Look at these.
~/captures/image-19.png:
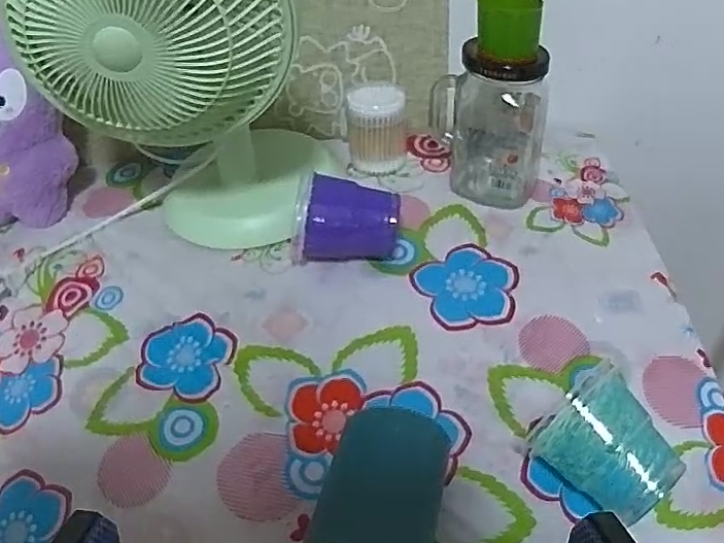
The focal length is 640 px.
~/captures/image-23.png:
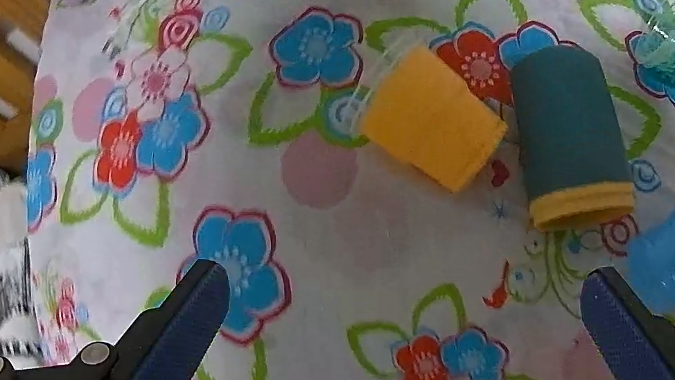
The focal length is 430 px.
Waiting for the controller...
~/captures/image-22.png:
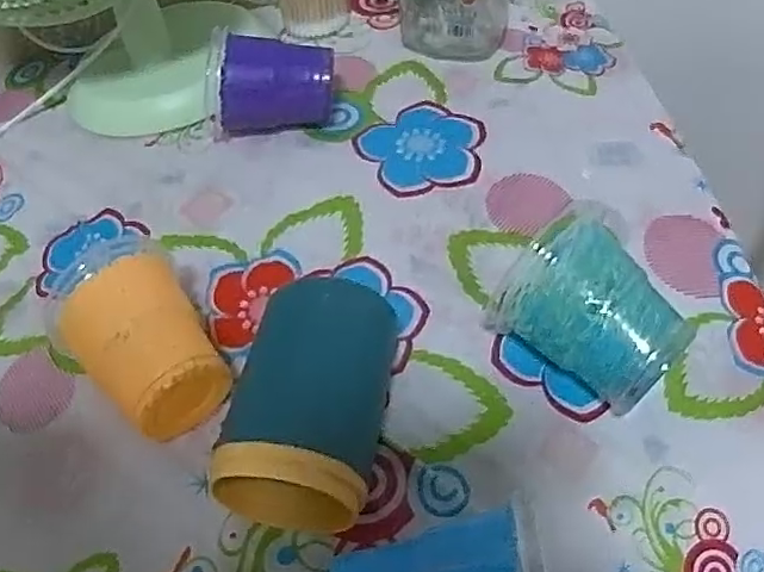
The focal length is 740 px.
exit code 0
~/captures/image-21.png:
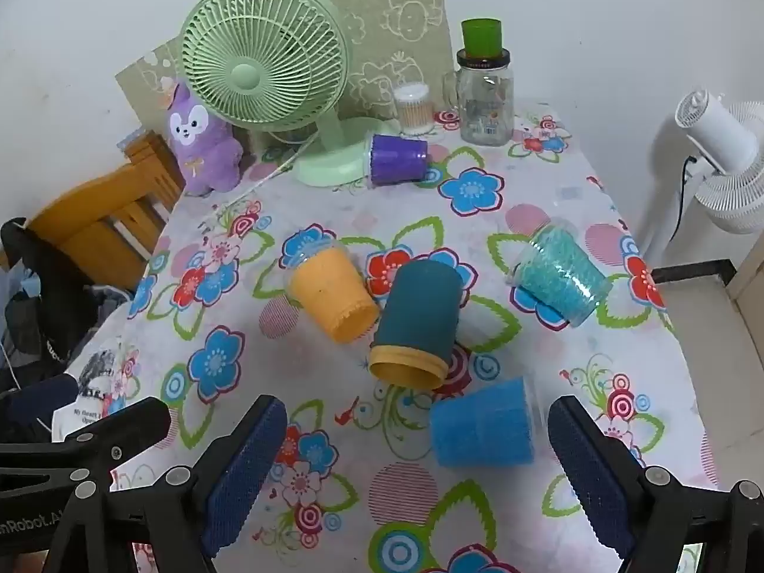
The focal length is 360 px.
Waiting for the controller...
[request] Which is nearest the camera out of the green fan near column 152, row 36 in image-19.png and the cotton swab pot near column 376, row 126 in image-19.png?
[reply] The green fan sits closer.
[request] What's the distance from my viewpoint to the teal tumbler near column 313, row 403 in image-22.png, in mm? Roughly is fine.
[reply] Approximately 301 mm.
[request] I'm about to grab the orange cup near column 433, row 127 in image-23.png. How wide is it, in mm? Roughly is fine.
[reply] I'd say 75 mm.
